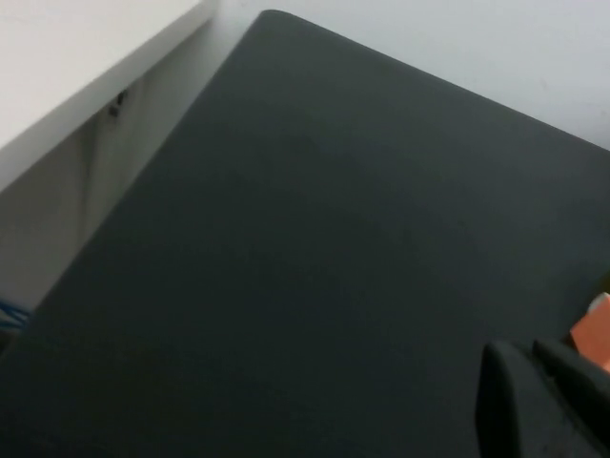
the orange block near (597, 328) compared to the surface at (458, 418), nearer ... the surface at (458, 418)
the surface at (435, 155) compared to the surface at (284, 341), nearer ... the surface at (284, 341)
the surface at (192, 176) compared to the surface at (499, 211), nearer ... the surface at (192, 176)
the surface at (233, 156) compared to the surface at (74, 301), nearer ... the surface at (74, 301)
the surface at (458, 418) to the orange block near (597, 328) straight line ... 11.8 centimetres
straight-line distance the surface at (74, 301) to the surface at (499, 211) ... 32.4 centimetres
